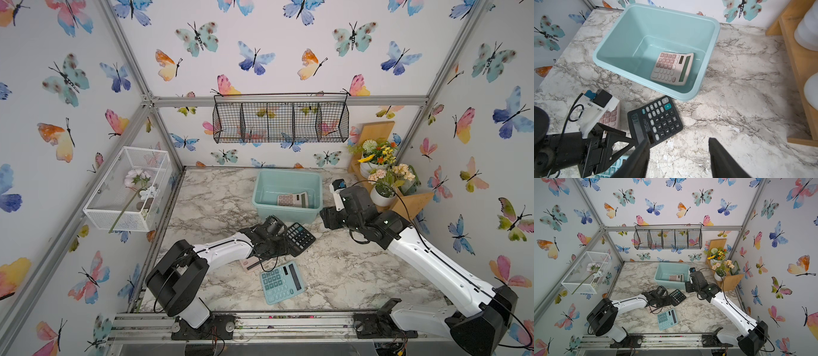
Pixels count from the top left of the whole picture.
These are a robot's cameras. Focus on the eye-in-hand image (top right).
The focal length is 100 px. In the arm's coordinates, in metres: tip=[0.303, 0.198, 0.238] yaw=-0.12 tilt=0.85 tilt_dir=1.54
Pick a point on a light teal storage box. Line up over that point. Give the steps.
Light teal storage box: pixel (626, 38)
Spot straight below the gripper: (684, 136)
Offset right in the picture ≈ -0.179 m
Offset up in the picture ≈ 0.274 m
Picture right, in the arm's axes = (cos(yaw), sin(yaw)) = (cos(-0.12), sin(-0.12)) = (0.993, -0.120)
Picture up, in the arm's axes = (-sin(yaw), cos(yaw)) = (0.120, 0.993)
Move = offset right · picture right + offset up · picture up = -0.179 · (0.993, -0.120) + 0.274 · (0.120, 0.993) = (-0.145, 0.294) m
Target = tip + move = (0.303, 0.198) + (-0.145, 0.294) = (0.158, 0.492) m
Length of the move = √((-0.145)² + 0.294²) = 0.328 m
Lined up already (within 0.02 m)? 0.328 ≥ 0.02, so no
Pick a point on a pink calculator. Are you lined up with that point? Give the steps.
Pink calculator: pixel (672, 67)
Spot straight below the gripper: (684, 136)
Offset right in the picture ≈ -0.036 m
Offset up in the picture ≈ 0.208 m
Picture right, in the arm's axes = (cos(yaw), sin(yaw)) = (cos(-0.12), sin(-0.12)) = (0.993, -0.120)
Picture up, in the arm's axes = (-sin(yaw), cos(yaw)) = (0.120, 0.993)
Move = offset right · picture right + offset up · picture up = -0.036 · (0.993, -0.120) + 0.208 · (0.120, 0.993) = (-0.011, 0.211) m
Target = tip + move = (0.303, 0.198) + (-0.011, 0.211) = (0.292, 0.409) m
Length of the move = √((-0.011)² + 0.211²) = 0.211 m
Lined up (within 0.02 m)? 0.211 ≥ 0.02, so no
